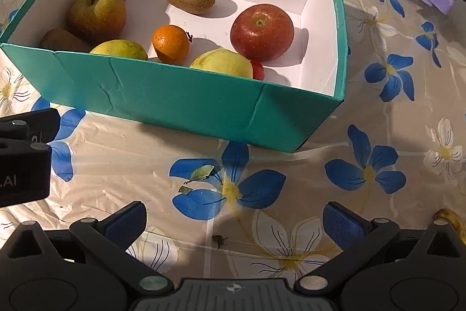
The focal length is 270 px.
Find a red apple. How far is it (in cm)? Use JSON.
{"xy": [262, 32], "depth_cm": 25.3}
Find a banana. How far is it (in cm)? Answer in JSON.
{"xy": [445, 214], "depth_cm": 23.7}
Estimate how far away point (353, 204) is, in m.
0.248
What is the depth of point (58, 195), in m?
0.220
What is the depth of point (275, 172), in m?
0.253
